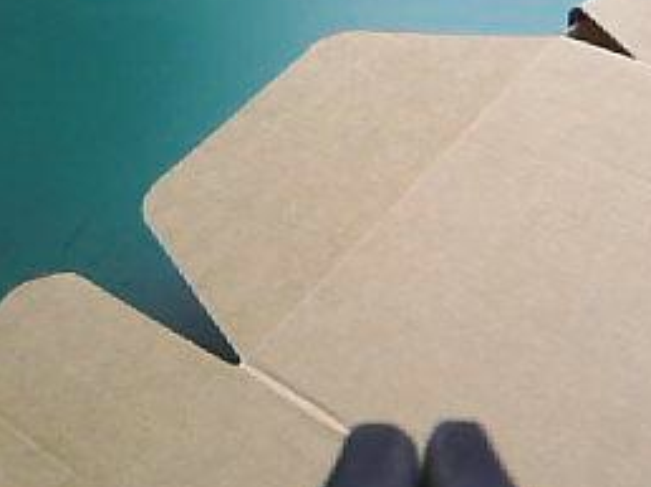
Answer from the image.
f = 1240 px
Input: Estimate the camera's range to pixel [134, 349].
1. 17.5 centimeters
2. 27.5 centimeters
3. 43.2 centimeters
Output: 3
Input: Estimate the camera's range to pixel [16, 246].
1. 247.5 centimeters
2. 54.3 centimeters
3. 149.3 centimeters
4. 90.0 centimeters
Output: 2
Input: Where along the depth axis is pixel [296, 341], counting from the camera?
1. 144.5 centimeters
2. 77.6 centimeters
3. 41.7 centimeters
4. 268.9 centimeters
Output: 3
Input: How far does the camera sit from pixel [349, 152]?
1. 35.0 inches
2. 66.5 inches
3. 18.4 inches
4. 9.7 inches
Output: 3
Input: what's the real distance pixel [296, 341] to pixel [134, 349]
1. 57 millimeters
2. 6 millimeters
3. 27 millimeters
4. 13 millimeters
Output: 1
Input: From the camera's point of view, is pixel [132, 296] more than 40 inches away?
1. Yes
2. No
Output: 2
